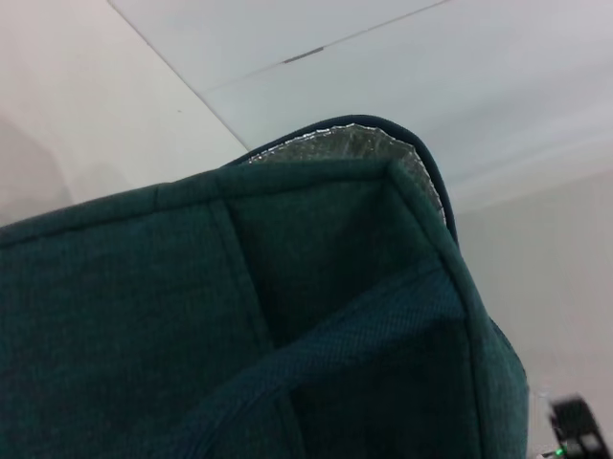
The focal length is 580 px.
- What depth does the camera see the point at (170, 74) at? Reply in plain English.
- 21 inches or so.
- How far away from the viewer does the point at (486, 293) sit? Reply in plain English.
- About 61 inches.
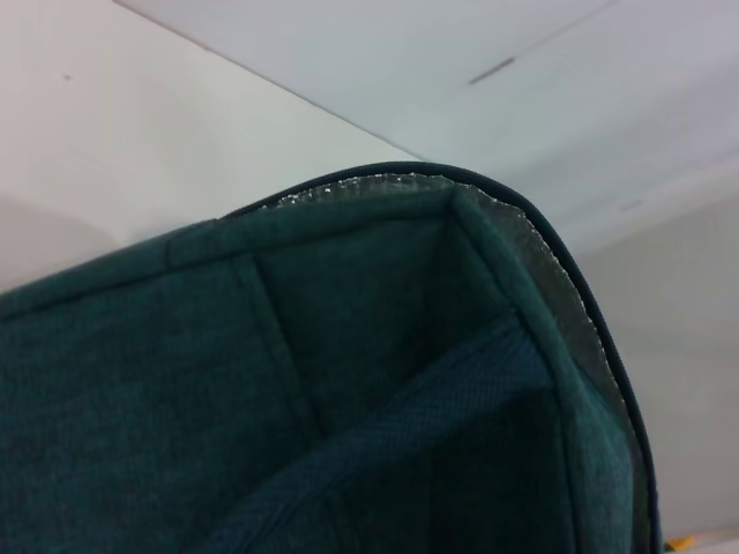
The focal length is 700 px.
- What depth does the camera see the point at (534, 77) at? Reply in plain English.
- 25 inches or so.
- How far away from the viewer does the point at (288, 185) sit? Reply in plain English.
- About 19 inches.
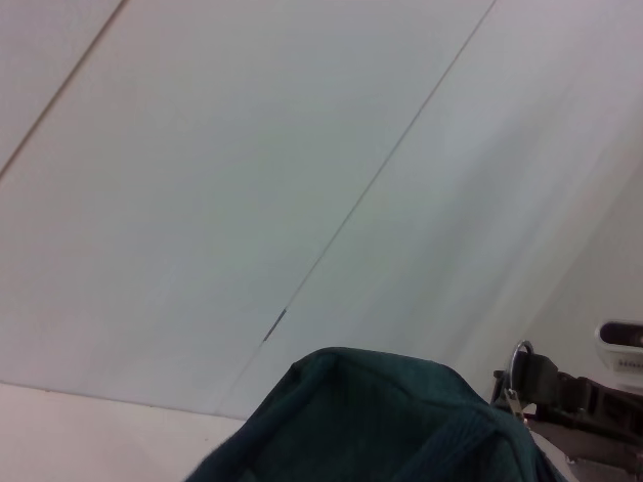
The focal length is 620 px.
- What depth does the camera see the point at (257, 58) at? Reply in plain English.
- 19 inches or so.
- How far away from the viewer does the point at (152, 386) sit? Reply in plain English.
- About 23 inches.
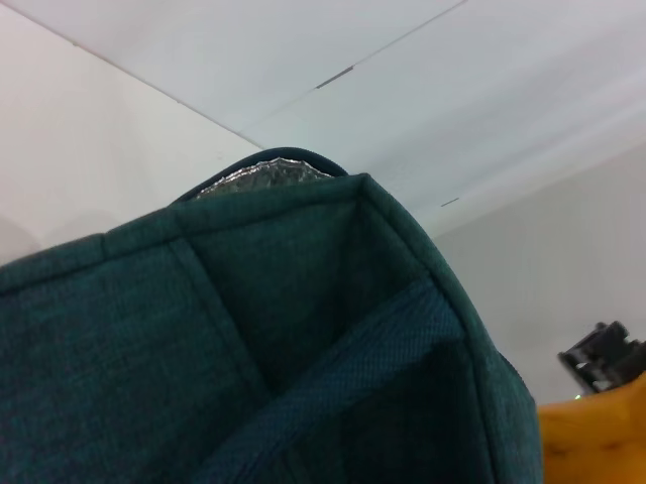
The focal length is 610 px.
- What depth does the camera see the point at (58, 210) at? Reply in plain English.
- 13 inches or so.
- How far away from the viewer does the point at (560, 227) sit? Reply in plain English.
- About 58 inches.
